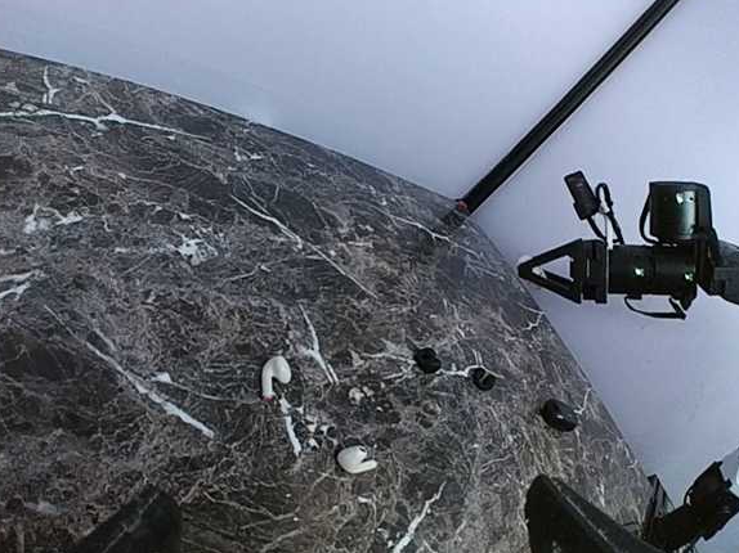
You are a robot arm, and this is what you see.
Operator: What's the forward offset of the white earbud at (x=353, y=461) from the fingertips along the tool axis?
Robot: 12.6 cm
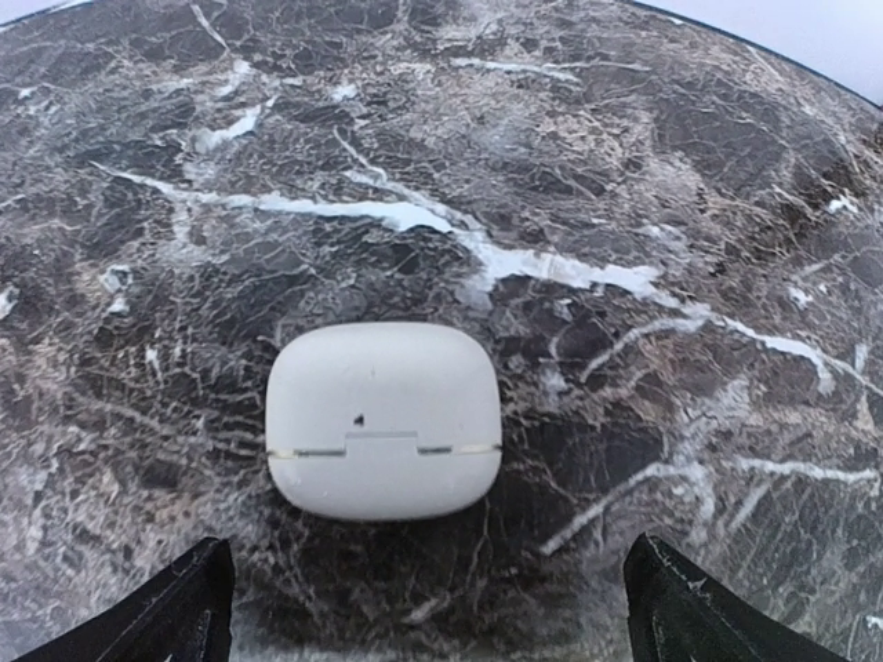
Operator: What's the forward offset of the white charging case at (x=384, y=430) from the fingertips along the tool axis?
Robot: 1.5 cm
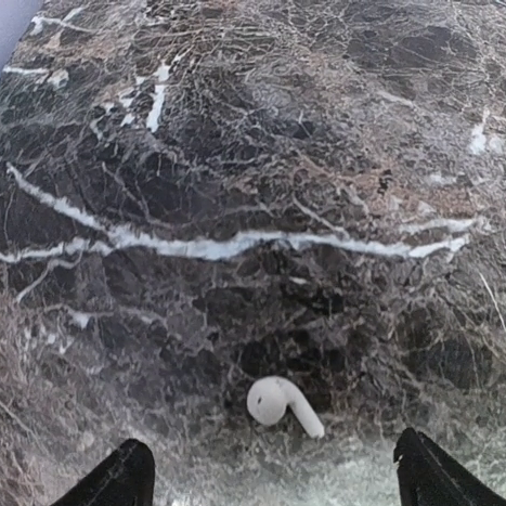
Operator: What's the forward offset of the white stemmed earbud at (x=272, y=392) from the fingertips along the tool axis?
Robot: 3.9 cm
